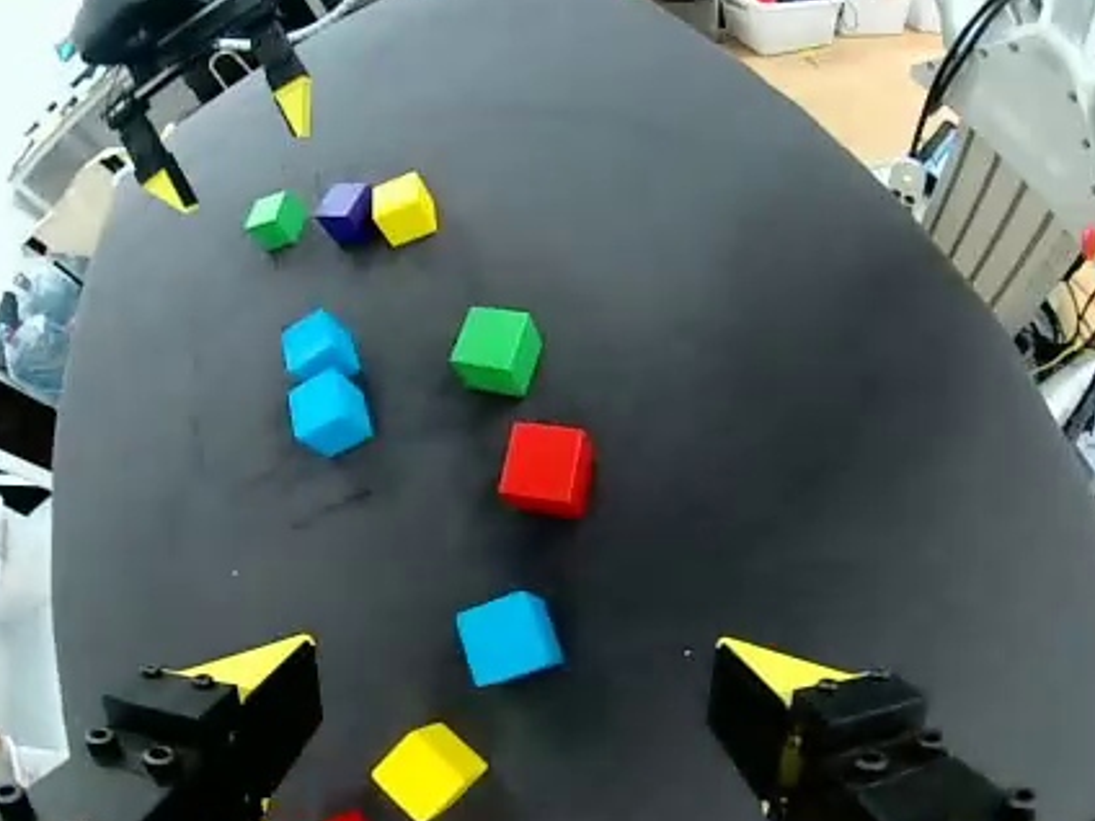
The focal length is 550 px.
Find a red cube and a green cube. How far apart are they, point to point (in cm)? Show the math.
Red cube: pixel (548, 455), depth ≈ 21.6 cm
Green cube: pixel (497, 347), depth ≈ 24.1 cm
Offset in the image plane ≈ 5.3 cm
Depth offset = 24.1 - 21.6 = 2.5 cm
Straight-line distance = sqrt(offset in the image plane^2 + depth offset^2) = sqrt(5.3^2 + 2.5^2) = 5.9 cm
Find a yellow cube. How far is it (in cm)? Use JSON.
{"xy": [427, 773], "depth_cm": 18.3}
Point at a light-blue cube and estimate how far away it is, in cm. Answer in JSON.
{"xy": [507, 636], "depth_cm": 19.5}
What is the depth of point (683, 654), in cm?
20.2
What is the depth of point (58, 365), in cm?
148.1
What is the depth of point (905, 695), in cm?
6.2
